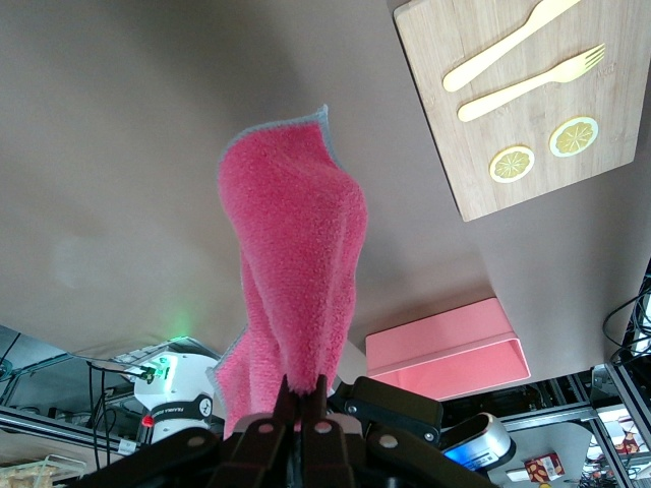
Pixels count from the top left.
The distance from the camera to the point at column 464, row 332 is 83.1 centimeters.
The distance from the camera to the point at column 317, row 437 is 11.2 centimeters.
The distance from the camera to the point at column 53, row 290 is 69.8 centimeters.
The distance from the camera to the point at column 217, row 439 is 11.5 centimeters.
